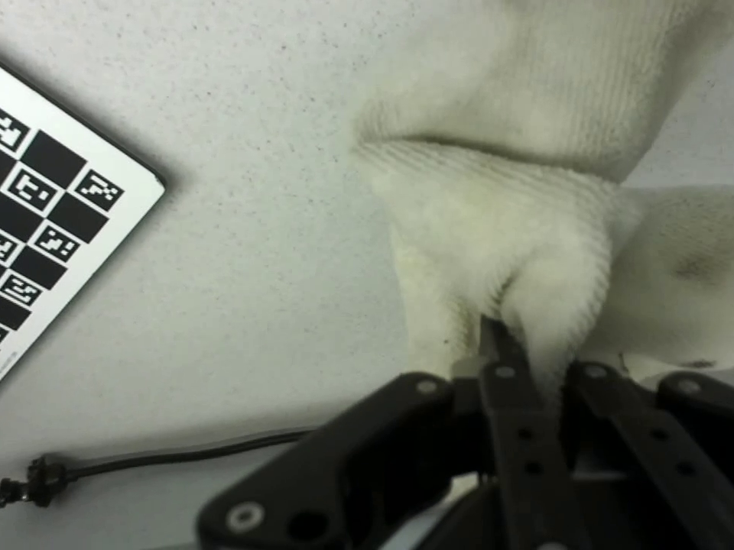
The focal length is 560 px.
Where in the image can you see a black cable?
(186, 454)

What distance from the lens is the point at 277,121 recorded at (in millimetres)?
364

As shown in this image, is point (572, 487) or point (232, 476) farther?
point (232, 476)

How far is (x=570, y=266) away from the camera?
13.6cm

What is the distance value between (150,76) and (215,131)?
4.7 centimetres

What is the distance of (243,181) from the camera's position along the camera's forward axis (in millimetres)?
395

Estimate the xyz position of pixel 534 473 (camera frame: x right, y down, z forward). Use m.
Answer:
(0.026, 0.031, 0.086)

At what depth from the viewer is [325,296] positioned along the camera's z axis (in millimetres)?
469

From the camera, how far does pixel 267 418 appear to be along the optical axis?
592 millimetres

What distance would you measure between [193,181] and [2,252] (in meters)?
0.15

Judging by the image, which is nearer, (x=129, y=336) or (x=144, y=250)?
(x=144, y=250)

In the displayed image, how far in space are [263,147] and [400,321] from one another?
7.54 inches

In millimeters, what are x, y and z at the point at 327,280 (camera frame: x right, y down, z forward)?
(-31, 5, 457)

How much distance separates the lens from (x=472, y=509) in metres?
0.09

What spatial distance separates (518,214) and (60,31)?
0.31 meters

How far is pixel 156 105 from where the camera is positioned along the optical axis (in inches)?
14.16

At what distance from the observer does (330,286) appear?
46.1cm
